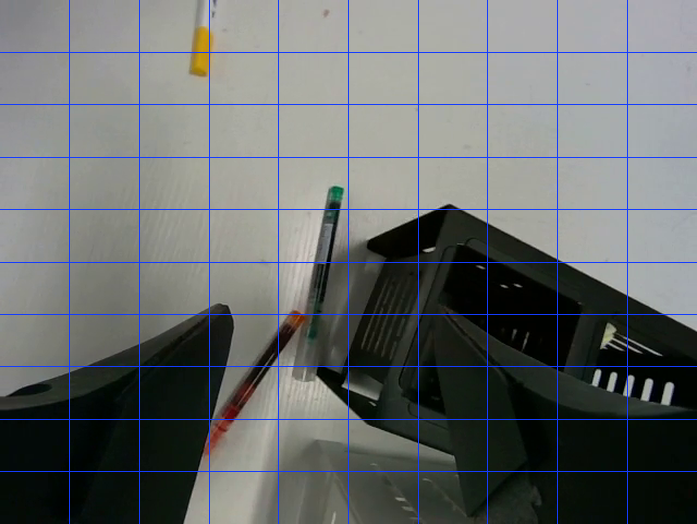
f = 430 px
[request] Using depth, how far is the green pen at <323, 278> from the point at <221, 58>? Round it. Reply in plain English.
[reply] Roughly 0.18 metres in a straight line.
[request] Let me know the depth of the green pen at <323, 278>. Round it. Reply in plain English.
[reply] It's about 0.31 metres away.
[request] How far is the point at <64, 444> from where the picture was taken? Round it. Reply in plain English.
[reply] Depth: 0.06 metres.
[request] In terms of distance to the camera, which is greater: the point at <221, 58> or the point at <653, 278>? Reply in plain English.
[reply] The point at <653, 278> is the farther one.
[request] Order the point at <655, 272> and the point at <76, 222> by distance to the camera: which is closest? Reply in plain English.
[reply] That would be the point at <76, 222>.
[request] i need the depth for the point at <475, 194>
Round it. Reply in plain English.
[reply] Roughly 0.35 metres from the viewpoint.
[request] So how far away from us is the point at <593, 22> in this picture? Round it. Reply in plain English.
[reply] Around 0.40 metres.
